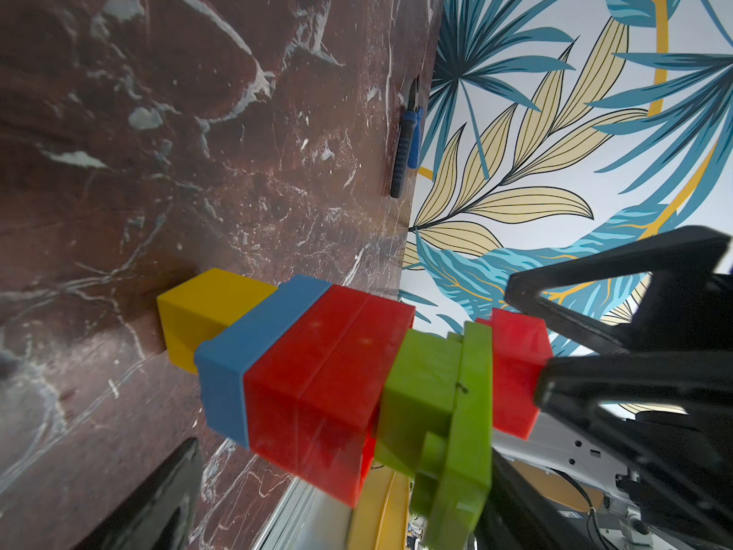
- What translation of the gripper, in its own frame, lands the fingertips on the lime green lego brick at 421,381? No need to be exact.
- 3 cm right, 2 cm up and 1 cm forward
- how far up or down should you move the gripper, in its own frame, to line up on the yellow brick at 210,300? No need to be exact.
- 2 cm up
- What's the lateral misalignment of the yellow brick at 210,300 relative to the jaws? No need to be exact.
- 5 cm left
- How far must I push the gripper forward so the fingertips line up with the yellow brick at 210,300? No need to be exact.
- 4 cm
